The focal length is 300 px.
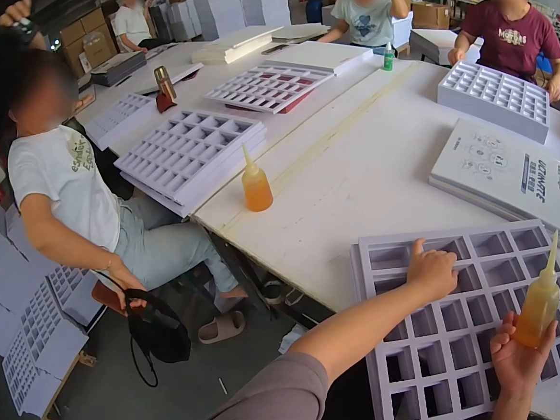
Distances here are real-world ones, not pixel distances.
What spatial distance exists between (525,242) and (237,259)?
83.7 centimetres

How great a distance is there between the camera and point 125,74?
6.505 feet

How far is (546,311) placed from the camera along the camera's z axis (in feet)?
0.89

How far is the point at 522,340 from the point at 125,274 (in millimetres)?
809

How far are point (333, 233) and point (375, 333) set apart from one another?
0.30 m

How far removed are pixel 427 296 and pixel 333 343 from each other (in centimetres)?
18.4

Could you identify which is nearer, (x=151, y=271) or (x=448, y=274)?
(x=448, y=274)

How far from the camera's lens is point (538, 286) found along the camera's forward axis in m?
0.29

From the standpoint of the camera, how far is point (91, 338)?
1248mm

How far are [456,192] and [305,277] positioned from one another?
0.41 metres

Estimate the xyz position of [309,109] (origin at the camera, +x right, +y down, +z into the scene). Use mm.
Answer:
(93, -345, 967)

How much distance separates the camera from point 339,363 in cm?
29.2

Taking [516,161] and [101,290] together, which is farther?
[101,290]

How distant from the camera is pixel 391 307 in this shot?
0.37 meters

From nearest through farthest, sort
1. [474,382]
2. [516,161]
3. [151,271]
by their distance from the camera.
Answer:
[474,382], [516,161], [151,271]

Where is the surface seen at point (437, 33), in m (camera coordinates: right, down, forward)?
(1.110, -1.379, 1.698)

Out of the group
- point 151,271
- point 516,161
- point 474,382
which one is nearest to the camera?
point 474,382

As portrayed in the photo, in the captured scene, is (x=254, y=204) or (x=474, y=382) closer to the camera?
(x=474, y=382)

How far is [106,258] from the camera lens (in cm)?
58.4

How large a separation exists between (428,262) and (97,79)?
2760 mm

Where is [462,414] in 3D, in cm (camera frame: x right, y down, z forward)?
(25.2, 29.5, 28.5)

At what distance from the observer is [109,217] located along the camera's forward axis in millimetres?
772

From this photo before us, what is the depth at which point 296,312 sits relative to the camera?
46.47 inches
